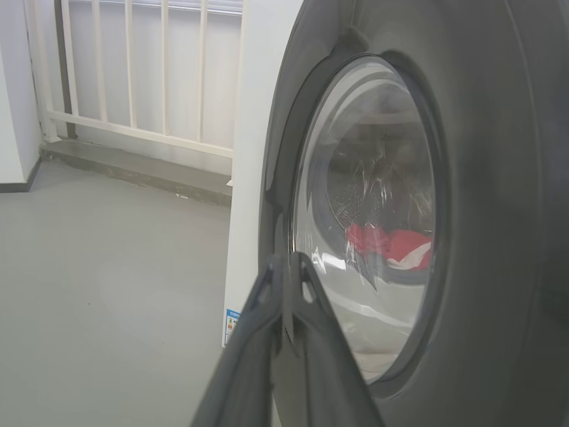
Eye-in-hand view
Measured from the camera, the white railing at column 131, row 62 is 1584 mm away.
The nearer to the camera, of point column 153, row 379 and point column 166, row 273, is point column 153, row 379.
Measured from the camera, the closer of point column 140, row 181 and point column 80, row 300 is point column 80, row 300.
